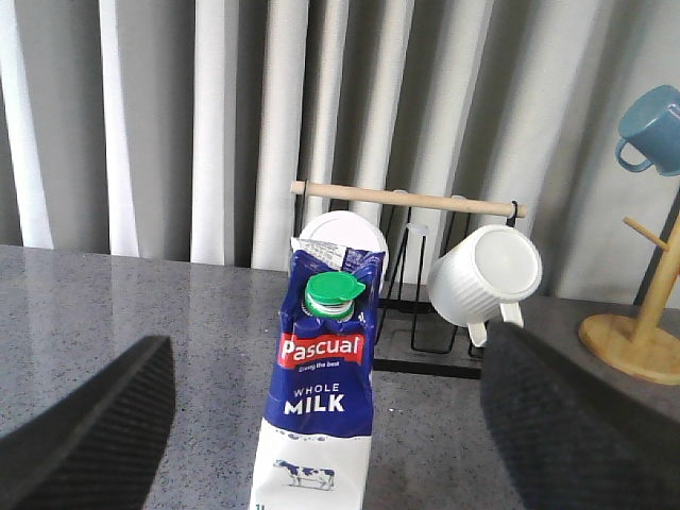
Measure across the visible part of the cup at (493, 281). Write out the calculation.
Physical size ≈ 11.5 cm
Endpoints: (446, 319), (535, 249)
Size in pixels = √((535 - 446)² + (319 - 249)²) = 113 px
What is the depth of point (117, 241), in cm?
70.5
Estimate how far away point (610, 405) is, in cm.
7.6
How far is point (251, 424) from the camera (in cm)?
45.6
